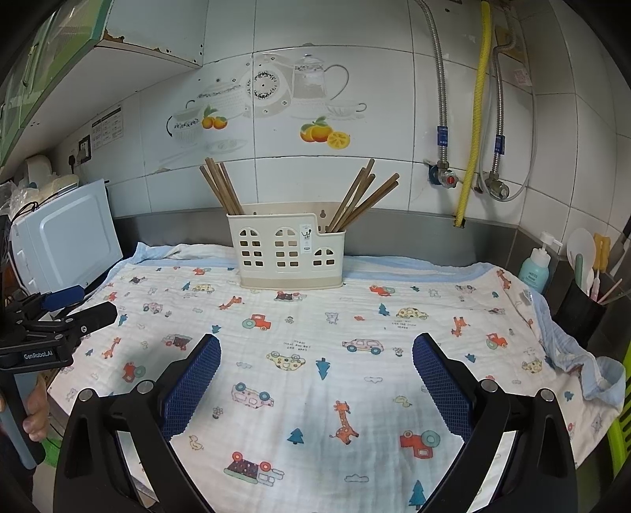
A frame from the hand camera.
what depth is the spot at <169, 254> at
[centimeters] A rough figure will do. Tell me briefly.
In camera coordinates, the spot at <169, 254> has a depth of 54 centimeters.
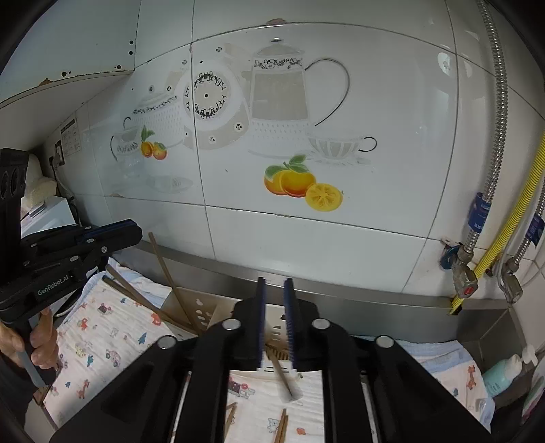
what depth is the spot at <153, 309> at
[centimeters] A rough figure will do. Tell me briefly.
In camera coordinates, the spot at <153, 309> has a depth of 22 centimeters.
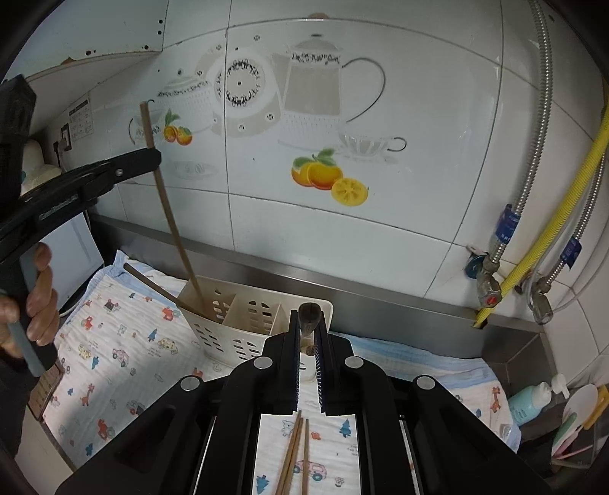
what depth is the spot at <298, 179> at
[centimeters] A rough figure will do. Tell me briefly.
In camera coordinates, the spot at <298, 179> has a depth of 29 centimeters.
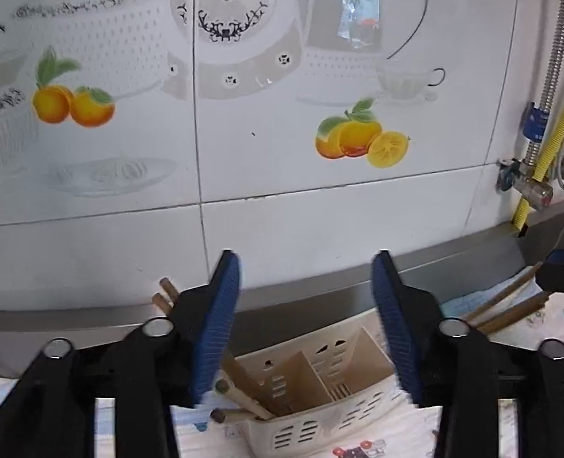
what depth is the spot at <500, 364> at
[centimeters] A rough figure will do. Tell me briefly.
In camera coordinates, the spot at <500, 364> has a depth of 7 centimeters.
